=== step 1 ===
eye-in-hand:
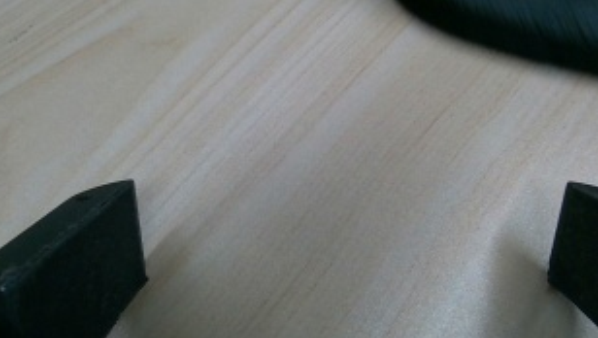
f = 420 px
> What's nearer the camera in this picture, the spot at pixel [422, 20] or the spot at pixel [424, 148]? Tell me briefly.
The spot at pixel [424, 148] is nearer.
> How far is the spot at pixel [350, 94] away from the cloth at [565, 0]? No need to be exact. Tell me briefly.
About 0.07 m.
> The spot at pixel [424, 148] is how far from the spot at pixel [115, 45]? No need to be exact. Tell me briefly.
It's about 0.10 m.
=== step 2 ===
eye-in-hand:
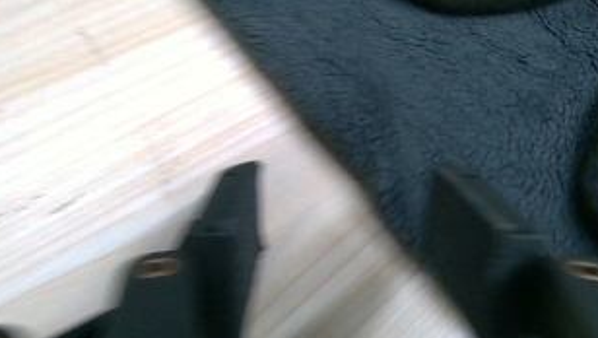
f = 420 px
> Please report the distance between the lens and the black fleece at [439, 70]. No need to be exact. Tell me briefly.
Estimated at 0.14 m.
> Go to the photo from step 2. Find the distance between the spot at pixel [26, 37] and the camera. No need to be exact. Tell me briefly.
0.14 m from the camera.
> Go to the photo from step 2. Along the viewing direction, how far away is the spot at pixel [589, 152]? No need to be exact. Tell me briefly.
Looks like 0.13 m.
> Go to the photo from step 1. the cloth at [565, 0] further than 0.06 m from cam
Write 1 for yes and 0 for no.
1
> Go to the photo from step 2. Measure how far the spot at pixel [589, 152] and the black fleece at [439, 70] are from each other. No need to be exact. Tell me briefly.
Roughly 0.05 m in a straight line.
